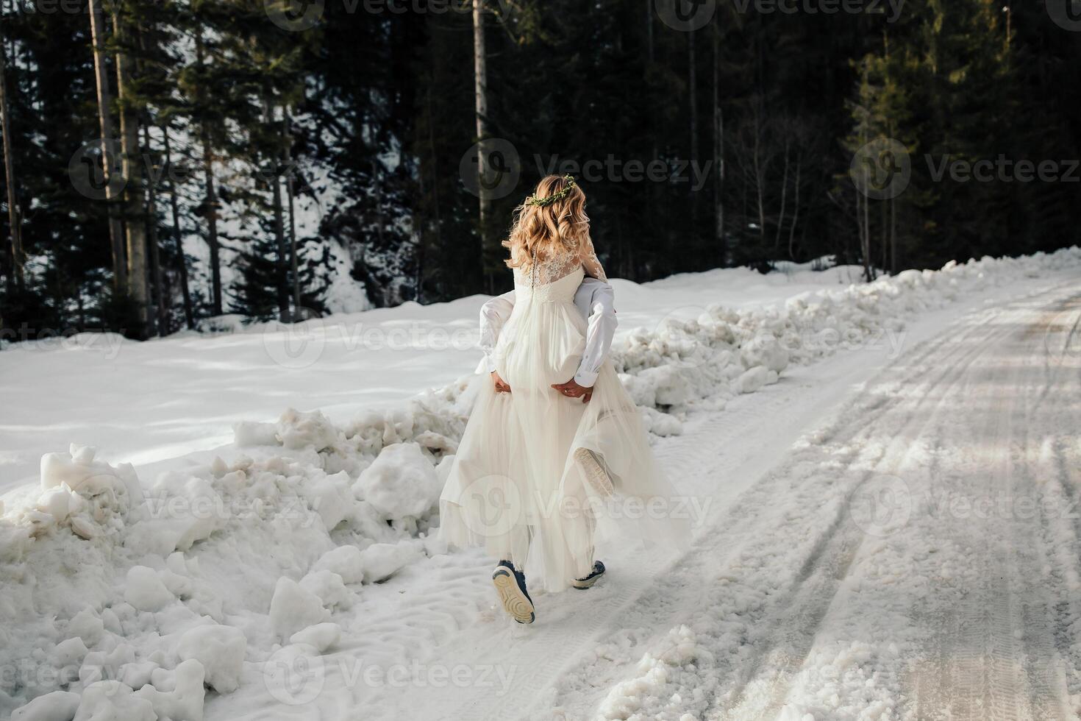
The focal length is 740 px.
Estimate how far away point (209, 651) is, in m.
2.87
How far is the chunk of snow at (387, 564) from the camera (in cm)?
385.9
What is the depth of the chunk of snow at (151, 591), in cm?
316.8
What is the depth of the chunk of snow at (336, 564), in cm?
378.1
